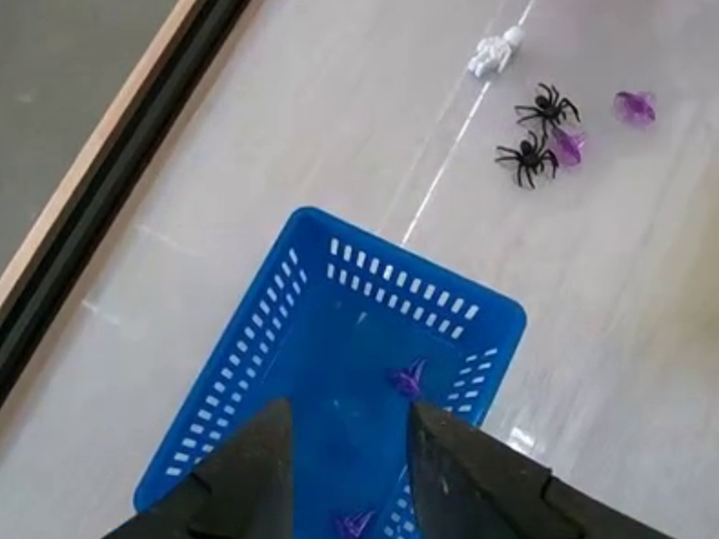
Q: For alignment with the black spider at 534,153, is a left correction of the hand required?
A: no
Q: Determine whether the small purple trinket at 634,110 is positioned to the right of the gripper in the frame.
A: yes
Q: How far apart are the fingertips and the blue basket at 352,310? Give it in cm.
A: around 20.5 centimetres
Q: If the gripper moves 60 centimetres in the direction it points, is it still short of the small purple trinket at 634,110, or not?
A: no
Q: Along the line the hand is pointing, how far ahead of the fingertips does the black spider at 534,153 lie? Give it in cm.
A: around 24.3 centimetres
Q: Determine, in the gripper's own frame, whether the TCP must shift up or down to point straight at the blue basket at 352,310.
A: down
